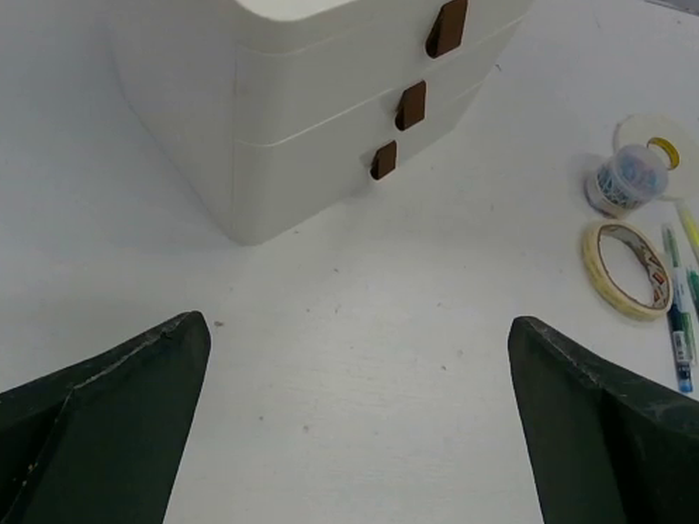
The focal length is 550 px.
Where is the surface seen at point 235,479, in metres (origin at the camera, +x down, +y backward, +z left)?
(0.156, -0.398, 0.081)

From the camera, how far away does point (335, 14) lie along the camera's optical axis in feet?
0.834

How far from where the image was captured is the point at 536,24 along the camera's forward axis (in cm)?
63.9

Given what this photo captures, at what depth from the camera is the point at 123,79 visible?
0.464m

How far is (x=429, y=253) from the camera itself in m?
0.498

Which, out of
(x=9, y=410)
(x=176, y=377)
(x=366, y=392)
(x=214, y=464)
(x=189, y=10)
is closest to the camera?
(x=9, y=410)

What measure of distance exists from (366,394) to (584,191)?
1.036ft

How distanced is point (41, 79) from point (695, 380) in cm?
65.3

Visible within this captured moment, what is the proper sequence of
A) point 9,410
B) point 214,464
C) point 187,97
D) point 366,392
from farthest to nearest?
point 366,392 > point 214,464 > point 187,97 > point 9,410

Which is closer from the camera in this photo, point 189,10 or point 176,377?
point 176,377

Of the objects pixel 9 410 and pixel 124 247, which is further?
pixel 124 247

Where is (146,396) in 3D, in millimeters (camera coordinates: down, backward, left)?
(28, -114, 41)

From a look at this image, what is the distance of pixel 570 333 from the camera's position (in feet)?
1.630

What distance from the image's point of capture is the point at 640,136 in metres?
0.600

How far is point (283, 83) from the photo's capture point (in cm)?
28.0

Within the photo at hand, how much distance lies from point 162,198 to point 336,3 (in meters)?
0.271

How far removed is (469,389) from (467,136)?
255 millimetres

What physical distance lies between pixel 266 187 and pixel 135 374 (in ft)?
0.918

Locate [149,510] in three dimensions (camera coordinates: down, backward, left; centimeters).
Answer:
(5.2, -11.6, 4.2)

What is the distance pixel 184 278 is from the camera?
444 mm

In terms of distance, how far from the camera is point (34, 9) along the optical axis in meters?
0.508

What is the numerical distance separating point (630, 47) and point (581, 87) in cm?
11.5
